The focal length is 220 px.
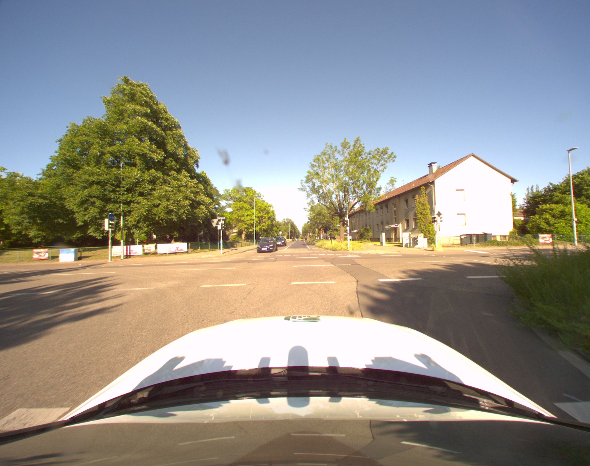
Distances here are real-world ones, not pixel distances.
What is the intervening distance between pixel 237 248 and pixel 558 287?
1026 inches

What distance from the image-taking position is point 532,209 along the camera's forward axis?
26306 millimetres

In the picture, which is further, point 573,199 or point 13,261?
point 573,199

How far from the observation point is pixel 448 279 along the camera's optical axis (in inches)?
278

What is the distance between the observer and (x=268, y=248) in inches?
835

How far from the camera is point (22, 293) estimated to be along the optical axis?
687cm

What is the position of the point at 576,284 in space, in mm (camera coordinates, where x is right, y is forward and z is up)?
(4271, 3405, -808)

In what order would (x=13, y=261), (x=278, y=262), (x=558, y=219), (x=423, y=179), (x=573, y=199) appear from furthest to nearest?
(x=423, y=179)
(x=558, y=219)
(x=573, y=199)
(x=13, y=261)
(x=278, y=262)

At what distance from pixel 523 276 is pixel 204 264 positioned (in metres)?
13.4

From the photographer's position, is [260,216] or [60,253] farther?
[260,216]

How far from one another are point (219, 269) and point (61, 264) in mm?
15064

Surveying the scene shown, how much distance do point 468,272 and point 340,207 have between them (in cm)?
1909

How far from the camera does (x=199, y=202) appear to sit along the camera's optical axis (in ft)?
69.6

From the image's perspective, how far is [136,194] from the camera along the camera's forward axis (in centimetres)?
1910

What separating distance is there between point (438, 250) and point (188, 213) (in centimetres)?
2074

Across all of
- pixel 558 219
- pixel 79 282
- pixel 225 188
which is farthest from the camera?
pixel 225 188

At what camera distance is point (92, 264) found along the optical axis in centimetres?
1601

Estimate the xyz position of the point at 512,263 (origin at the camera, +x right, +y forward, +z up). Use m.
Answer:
(4.37, 4.51, -0.65)

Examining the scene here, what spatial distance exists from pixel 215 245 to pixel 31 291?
77.2ft

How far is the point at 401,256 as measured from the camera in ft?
46.5

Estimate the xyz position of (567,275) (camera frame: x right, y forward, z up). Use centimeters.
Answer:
(455, 375, -73)

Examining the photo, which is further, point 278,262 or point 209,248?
point 209,248

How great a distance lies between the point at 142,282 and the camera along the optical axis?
7.96m
